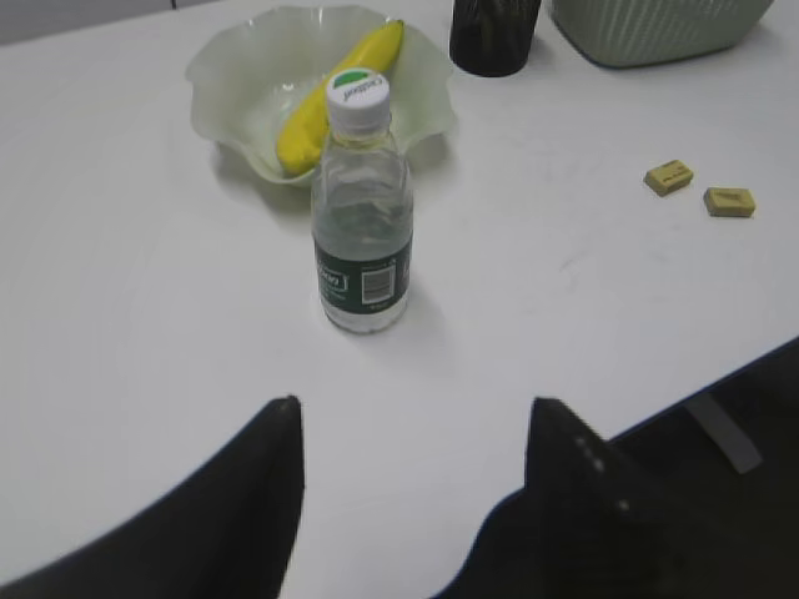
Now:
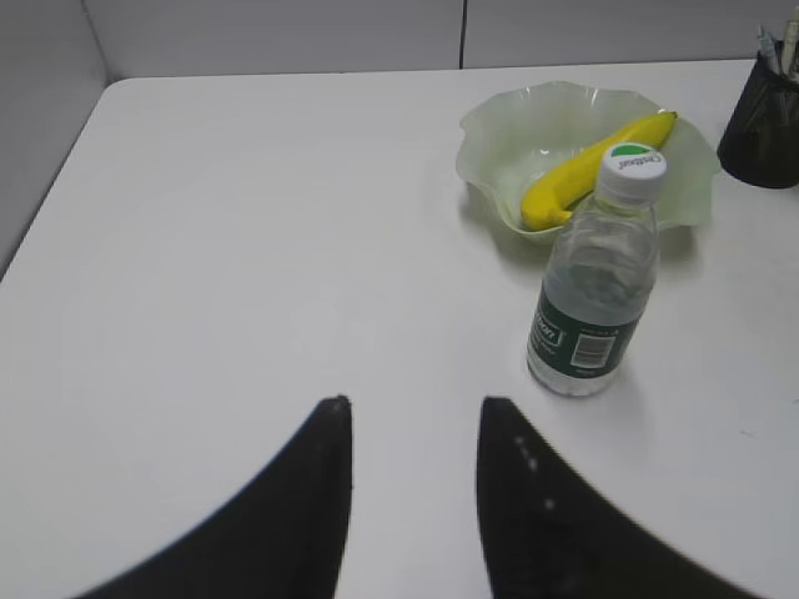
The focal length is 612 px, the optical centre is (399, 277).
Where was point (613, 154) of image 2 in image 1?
[335, 85]
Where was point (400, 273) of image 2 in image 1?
[166, 258]
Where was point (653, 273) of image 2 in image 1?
[410, 192]
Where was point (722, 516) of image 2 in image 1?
[527, 394]
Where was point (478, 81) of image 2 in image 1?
[197, 21]
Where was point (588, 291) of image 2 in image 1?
[355, 230]
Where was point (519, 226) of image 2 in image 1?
[281, 174]
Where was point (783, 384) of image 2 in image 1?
[550, 258]
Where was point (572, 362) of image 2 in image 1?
[363, 301]
